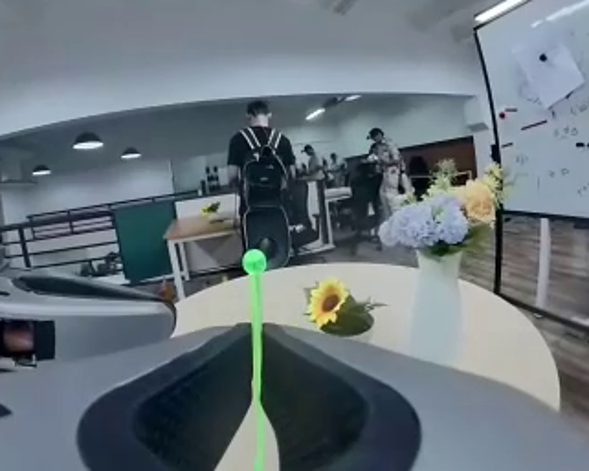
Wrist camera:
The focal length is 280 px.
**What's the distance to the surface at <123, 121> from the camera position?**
12.1 ft

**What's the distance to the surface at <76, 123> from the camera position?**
7.7 ft

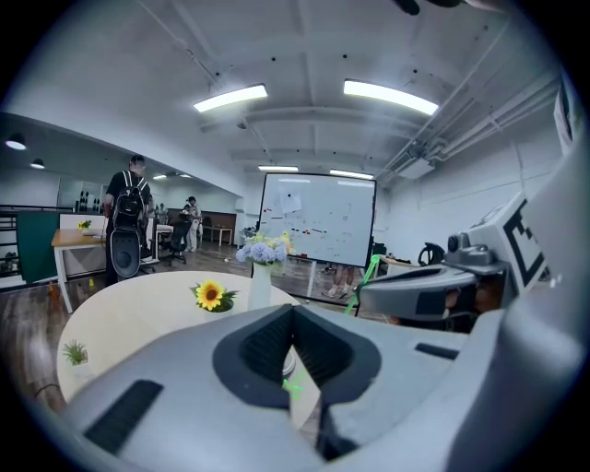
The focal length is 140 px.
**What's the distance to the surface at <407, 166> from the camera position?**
8.0 ft

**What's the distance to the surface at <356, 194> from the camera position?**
4.1 ft

